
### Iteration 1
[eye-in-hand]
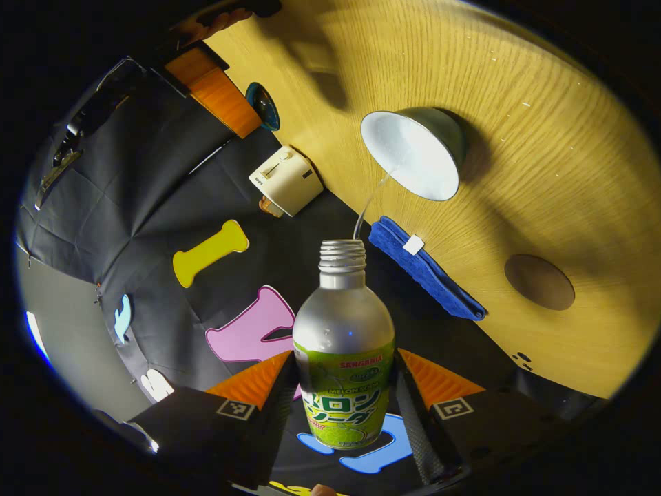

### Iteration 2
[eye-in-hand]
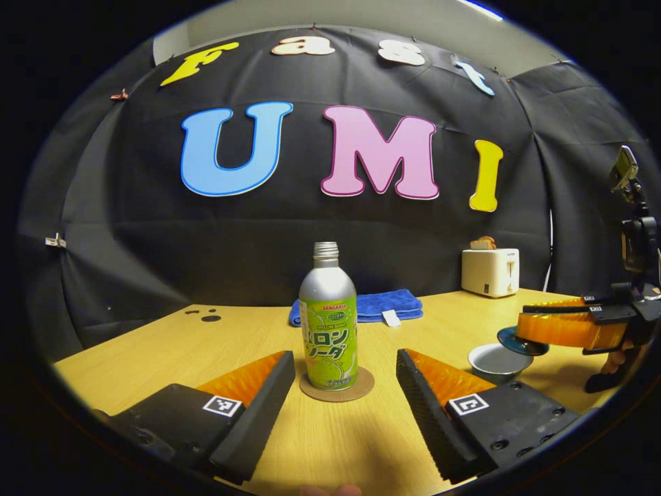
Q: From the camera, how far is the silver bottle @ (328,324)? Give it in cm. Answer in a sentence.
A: The distance between the lens and the silver bottle @ (328,324) is 20.3 centimetres.
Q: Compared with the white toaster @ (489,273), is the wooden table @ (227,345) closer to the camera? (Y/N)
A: Y
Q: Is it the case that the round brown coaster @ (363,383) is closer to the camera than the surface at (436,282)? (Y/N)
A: Y
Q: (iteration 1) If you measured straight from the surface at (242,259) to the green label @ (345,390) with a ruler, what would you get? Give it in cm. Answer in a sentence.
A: The straight-line distance between the surface at (242,259) and the green label @ (345,390) is 62.8 centimetres.
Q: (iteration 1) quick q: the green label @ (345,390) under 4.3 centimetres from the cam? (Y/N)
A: N
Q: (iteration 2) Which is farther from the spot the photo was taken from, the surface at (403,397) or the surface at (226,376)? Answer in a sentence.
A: Of the surface at (403,397) and the surface at (226,376), the one with the larger depth is the surface at (403,397).
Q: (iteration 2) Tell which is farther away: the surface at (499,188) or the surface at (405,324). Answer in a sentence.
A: Looking at the surface at (499,188) and the surface at (405,324), the one further back is the surface at (499,188).
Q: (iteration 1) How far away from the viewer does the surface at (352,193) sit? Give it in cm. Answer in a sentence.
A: In camera coordinates, the surface at (352,193) has a depth of 52.5 centimetres.
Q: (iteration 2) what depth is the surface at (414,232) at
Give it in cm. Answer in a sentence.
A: In camera coordinates, the surface at (414,232) has a depth of 61.7 centimetres.
